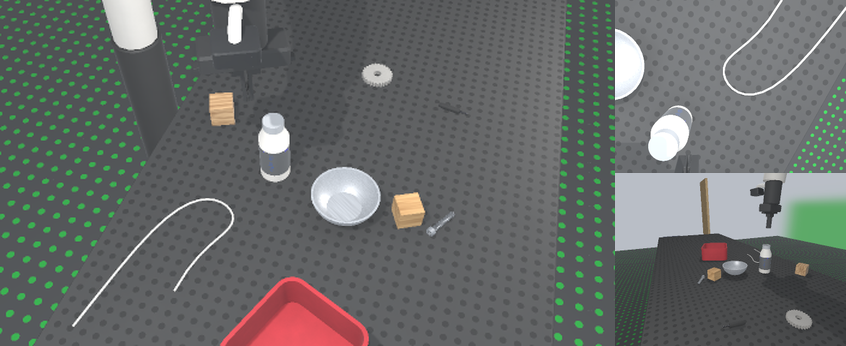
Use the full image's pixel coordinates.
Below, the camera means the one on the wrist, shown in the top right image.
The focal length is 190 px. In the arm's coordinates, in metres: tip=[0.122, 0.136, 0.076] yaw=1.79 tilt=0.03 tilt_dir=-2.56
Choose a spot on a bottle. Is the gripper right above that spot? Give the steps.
Bottle: pixel (670, 133)
Spot straight below the gripper: (698, 111)
Error right in the image ≈ -0.023 m
Error up in the image ≈ 0.001 m
Image right, in the arm's axes = (cos(yaw), sin(yaw)) = (cos(1.79), sin(1.79)) = (-0.217, 0.976)
Image up, in the arm's axes = (-sin(yaw), cos(yaw)) = (-0.976, -0.217)
Move = error right × image right + error up × image up = -0.023 × (-0.217, 0.976) + 0.001 × (-0.976, -0.217) = (0.004, -0.023) m
Goal = tip + move = (0.122, 0.136) + (0.004, -0.023) = (0.126, 0.113) m
Distance to move = √(0.004² + (-0.023)²) = 0.023 m
Lined up (within 0.02 m)? 0.023 ≥ 0.02, so no
